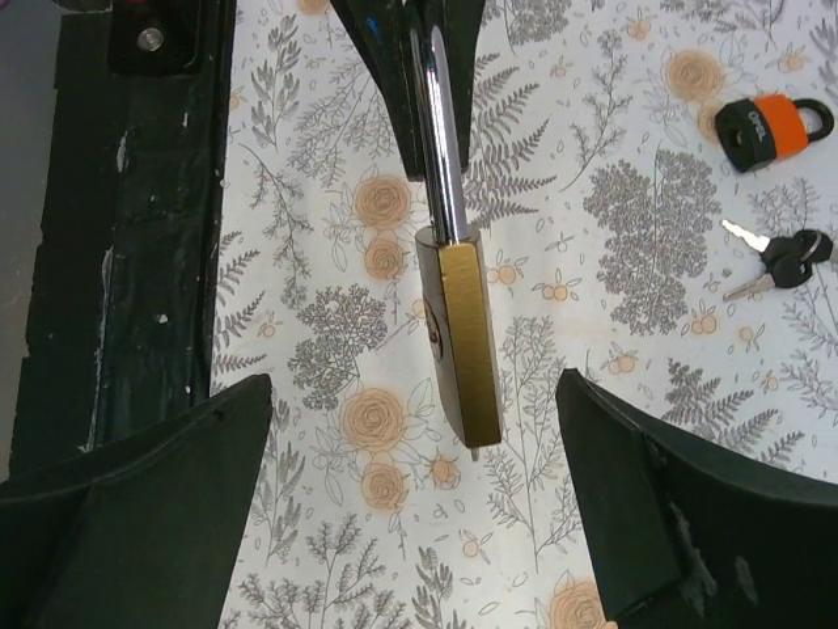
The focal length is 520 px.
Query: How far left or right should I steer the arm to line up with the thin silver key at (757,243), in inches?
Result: It comes to 8.8 in to the right.
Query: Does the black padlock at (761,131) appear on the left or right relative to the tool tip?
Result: Right!
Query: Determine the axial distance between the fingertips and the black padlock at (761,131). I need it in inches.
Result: 8.7 in in the pointing direction.
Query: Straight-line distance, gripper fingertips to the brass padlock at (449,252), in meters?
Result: That's about 0.047 m.
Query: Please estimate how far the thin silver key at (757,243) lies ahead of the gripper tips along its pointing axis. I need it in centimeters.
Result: 17.5 cm in the pointing direction.
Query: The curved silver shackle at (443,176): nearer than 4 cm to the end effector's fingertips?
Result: no
